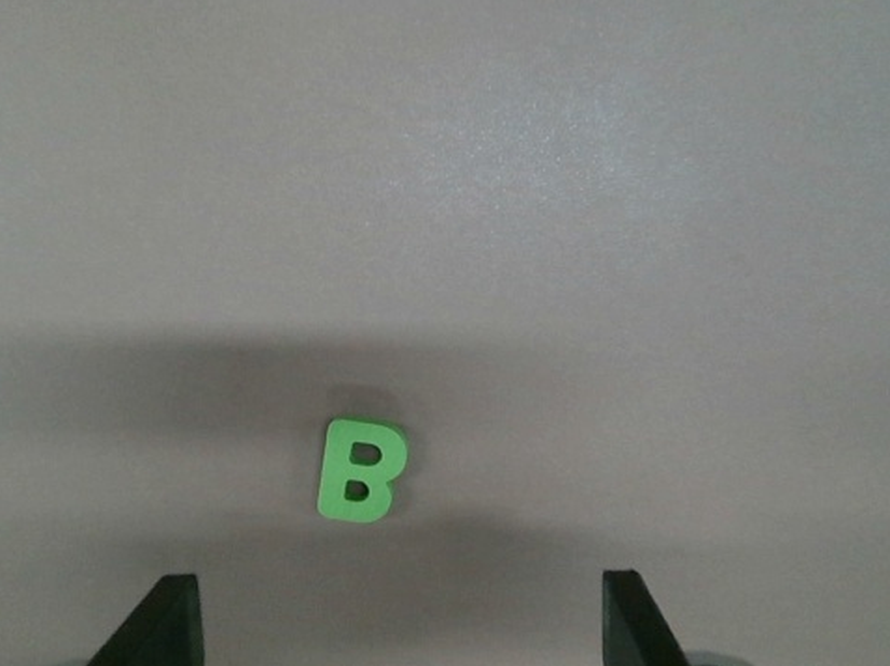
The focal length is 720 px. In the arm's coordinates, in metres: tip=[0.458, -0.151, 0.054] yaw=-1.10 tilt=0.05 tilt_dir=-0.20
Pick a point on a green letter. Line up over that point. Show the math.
Green letter: pixel (364, 459)
Where the gripper would land: (406, 500)
Gap right in the image ≈ -0.013 m
Gap up in the image ≈ 0.014 m
Image right, in the arm's axes = (cos(yaw), sin(yaw)) = (cos(-1.10), sin(-1.10)) = (0.454, -0.891)
Image up, in the arm's axes = (-sin(yaw), cos(yaw)) = (0.891, 0.454)
Move = gap right × image right + gap up × image up = -0.013 × (0.454, -0.891) + 0.014 × (0.891, 0.454) = (0.007, 0.018) m
Goal = tip + move = (0.458, -0.151) + (0.007, 0.018) = (0.465, -0.133) m
Distance to move = √(0.007² + 0.018²) = 0.019 m
Lined up to begin with (within 0.02 m)? 0.019 < 0.02, so yes
